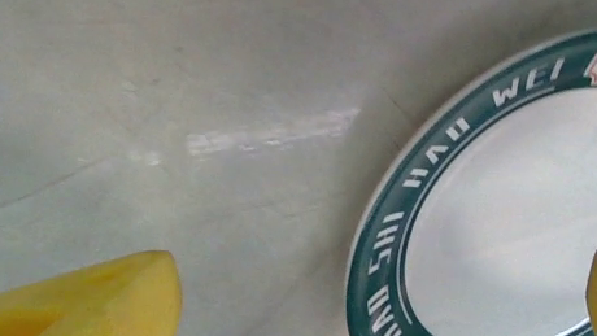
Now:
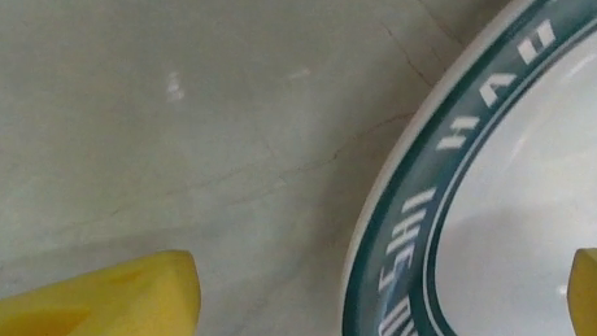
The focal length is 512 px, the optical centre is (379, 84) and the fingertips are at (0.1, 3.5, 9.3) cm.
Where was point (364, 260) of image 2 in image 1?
[360, 251]
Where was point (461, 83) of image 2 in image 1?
[414, 149]
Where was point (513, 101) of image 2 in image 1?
[449, 162]
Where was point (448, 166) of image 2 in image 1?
[411, 197]
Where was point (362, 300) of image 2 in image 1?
[359, 278]
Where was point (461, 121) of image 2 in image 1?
[417, 171]
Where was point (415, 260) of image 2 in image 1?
[392, 260]
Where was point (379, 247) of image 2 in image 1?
[369, 244]
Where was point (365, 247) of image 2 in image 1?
[361, 243]
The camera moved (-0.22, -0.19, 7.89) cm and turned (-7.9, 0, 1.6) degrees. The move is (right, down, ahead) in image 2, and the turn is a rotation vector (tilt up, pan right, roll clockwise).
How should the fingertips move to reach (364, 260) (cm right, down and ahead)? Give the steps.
Same point in image 1: (360, 251)
Lens distortion: small
Without the rotation = (360, 251) rotated by (7.9, 0, -1.6) degrees = (364, 176)
Disparity in y = 176 - 260 = -84 px
Pixels from centre = 176 - 84 = 92 px
Depth = (focal length × move down - pixels from centre × move ahead) / disparity = (512 × (-0.19) - 92 × 7.89) / (-84) = (-97.28 - 725.88) / (-84) = -823.16 / (-84) = 9.8 cm
Right of the camera = (x - centre x) × depth / focal length = (364 - 379) × 9.8 / 512 = -0.3 cm
Down from the camera = (y - centre y) × depth / focal length = (260 - 84) × 9.8 / 512 = 3.4 cm
From the fingertips = (right, down, depth) - fingertips = (-0.3, 3.4, 9.8) - (0.1, 3.5, 9.3) = (-0.4, -0.1, 0.5) cm
Between the fingers? maybe
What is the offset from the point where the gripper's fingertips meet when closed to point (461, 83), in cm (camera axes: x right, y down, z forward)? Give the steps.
Same point in image 1: (414, 149)
Lens distortion: small
Without the rotation = (414, 149) rotated by (7.9, 0, -1.6) degrees = (415, 77)
Disparity in x = 415 - 461 = -46 px
Pixels from centre = 415 - 379 = 36 px
Depth = (focal length × move right - pixels from centre × move ahead) / disparity = (512 × (-0.22) - 36 × 7.89) / (-46) = (-112.64 - 284.04) / (-46) = -396.68 / (-46) = 8.6 cm
Right of the camera = (x - centre x) × depth / focal length = (461 - 379) × 8.6 / 512 = 1.4 cm
Down from the camera = (y - centre y) × depth / focal length = (83 - 84) × 8.6 / 512 = 0.0 cm
From the fingertips = (right, down, depth) - fingertips = (1.4, 0.0, 8.6) - (0.1, 3.5, 9.3) = (1.3, -3.5, -0.7) cm
Between the fingers? no
